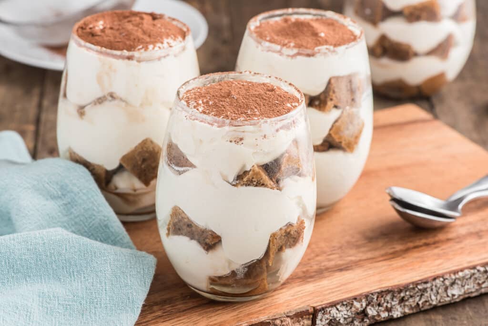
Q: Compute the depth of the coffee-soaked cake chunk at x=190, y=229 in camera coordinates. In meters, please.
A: about 0.538 m
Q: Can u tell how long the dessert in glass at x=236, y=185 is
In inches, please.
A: about 4.8 in
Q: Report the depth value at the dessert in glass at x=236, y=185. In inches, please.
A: about 20.3 in
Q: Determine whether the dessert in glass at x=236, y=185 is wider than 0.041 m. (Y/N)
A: Y
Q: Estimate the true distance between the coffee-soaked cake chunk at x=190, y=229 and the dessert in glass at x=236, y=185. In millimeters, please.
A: about 41 mm
